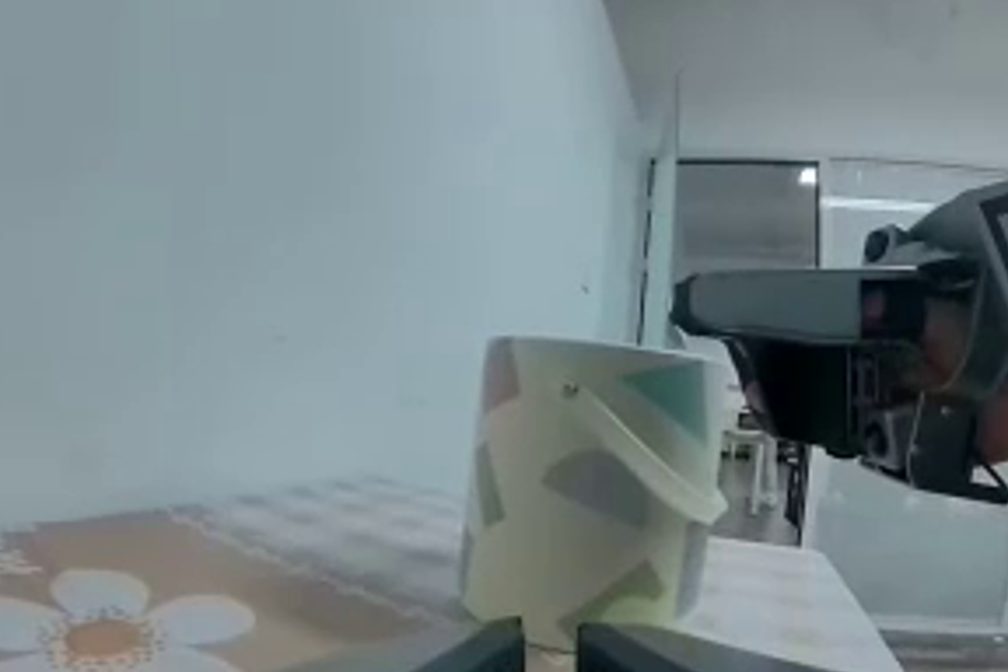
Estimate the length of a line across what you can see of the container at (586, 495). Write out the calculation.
True size ≈ 16.3 cm
Edge pixels: (471, 481), (722, 511)
Size in the image = √((722 − 471)² + (511 − 481)²) = 253 px
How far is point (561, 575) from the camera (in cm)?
29.7
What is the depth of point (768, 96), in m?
2.72
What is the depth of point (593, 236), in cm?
195.5
